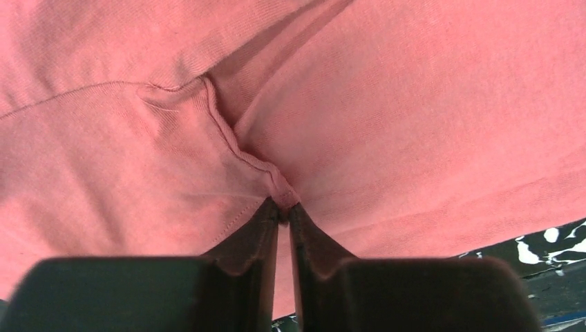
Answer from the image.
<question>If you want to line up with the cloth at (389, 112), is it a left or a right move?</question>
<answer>right</answer>
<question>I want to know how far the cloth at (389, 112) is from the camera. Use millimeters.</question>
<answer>about 113 millimeters</answer>
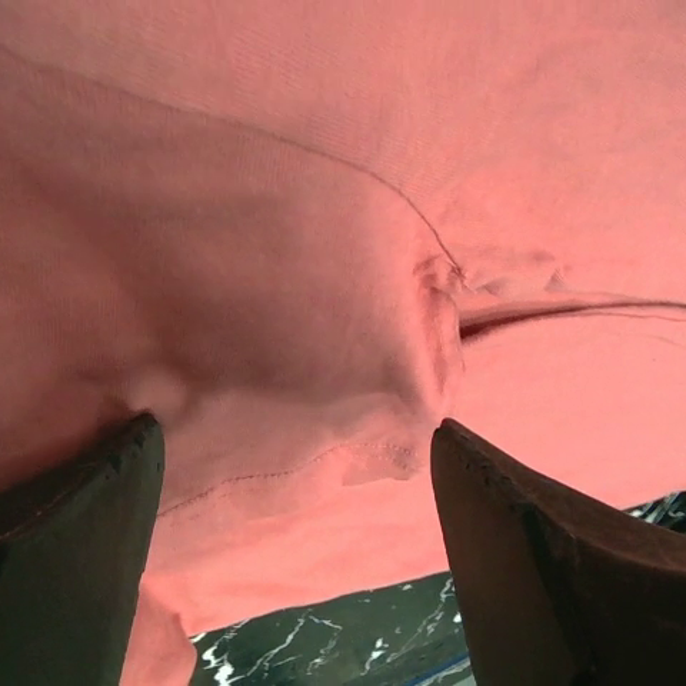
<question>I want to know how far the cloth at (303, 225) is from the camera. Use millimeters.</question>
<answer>about 127 millimeters</answer>
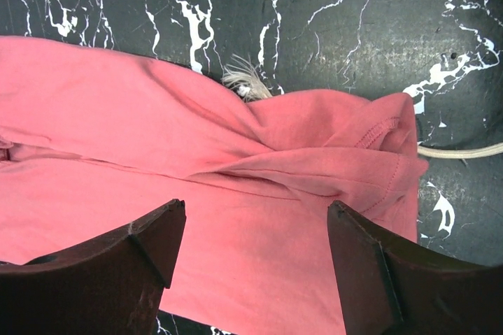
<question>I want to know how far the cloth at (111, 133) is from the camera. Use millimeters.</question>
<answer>about 256 millimeters</answer>
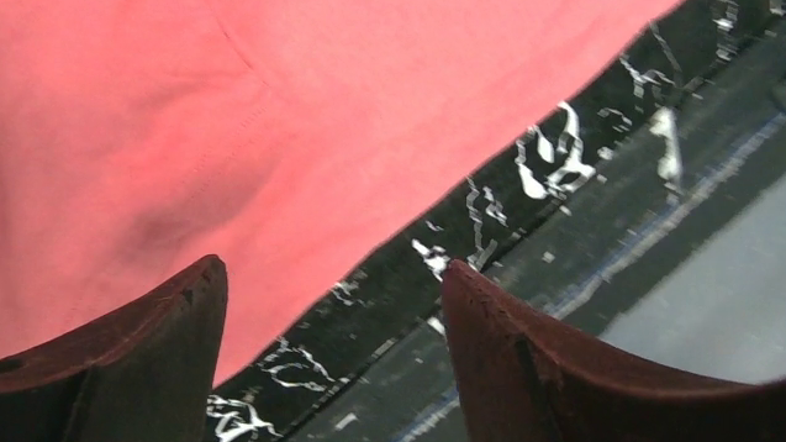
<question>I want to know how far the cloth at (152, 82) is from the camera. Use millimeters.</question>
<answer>about 180 millimeters</answer>
